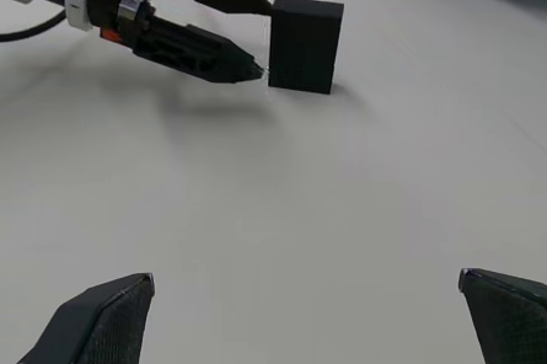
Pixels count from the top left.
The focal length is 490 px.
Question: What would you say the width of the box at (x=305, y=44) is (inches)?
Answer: 1.7in

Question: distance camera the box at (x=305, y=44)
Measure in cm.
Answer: 31.2cm

